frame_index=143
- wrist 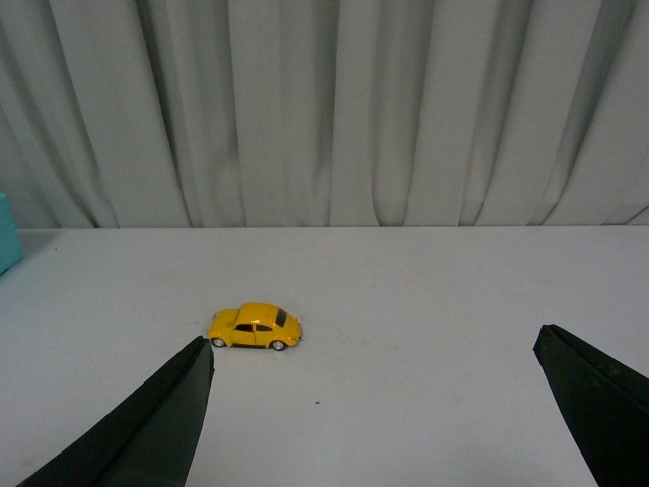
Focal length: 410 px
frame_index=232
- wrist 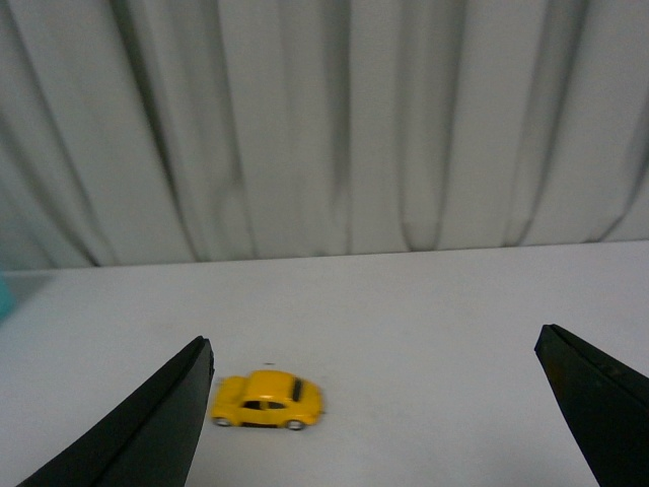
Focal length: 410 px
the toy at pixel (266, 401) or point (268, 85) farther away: point (268, 85)
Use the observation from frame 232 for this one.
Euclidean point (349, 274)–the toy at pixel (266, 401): 252 millimetres
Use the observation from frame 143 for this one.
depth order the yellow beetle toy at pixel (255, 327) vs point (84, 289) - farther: point (84, 289)
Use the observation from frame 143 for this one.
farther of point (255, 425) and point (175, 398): point (255, 425)
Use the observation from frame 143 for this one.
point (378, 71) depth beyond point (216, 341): 76 millimetres
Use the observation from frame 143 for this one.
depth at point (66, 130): 547 millimetres
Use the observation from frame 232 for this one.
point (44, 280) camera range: 619 millimetres
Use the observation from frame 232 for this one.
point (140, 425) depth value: 70 millimetres
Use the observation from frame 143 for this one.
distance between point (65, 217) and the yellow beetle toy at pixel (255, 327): 402 millimetres
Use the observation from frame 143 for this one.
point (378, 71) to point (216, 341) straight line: 384 millimetres
